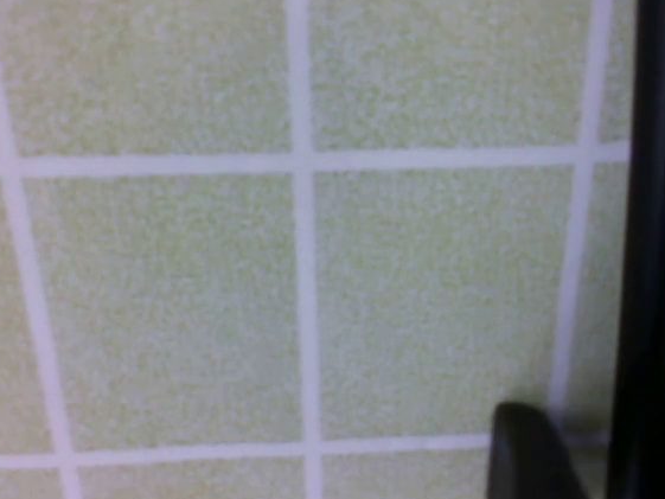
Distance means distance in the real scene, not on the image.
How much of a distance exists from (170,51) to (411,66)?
0.103 ft

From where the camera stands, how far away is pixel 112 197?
100 millimetres

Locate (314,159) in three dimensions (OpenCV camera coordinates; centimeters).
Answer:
(-0.2, -1.3, 10.0)

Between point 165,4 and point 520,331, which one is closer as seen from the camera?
point 165,4

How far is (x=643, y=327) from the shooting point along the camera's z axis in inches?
4.15

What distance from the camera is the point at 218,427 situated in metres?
0.116

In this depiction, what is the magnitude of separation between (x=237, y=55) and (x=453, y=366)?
5.8 cm

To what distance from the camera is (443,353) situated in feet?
0.372

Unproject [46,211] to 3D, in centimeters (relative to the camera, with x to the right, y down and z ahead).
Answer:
(-4.0, -0.5, 10.0)

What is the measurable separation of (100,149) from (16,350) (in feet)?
0.114

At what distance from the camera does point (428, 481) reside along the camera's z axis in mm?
123

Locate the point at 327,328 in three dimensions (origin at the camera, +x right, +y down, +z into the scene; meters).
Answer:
(-0.001, 0.012, 0.110)

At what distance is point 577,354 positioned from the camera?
115 millimetres

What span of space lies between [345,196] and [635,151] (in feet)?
0.132

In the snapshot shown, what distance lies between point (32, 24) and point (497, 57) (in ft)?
0.195

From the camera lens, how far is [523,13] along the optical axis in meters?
0.094

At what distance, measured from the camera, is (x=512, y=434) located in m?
0.104

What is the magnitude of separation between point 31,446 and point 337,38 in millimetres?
79

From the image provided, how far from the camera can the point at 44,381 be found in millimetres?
110
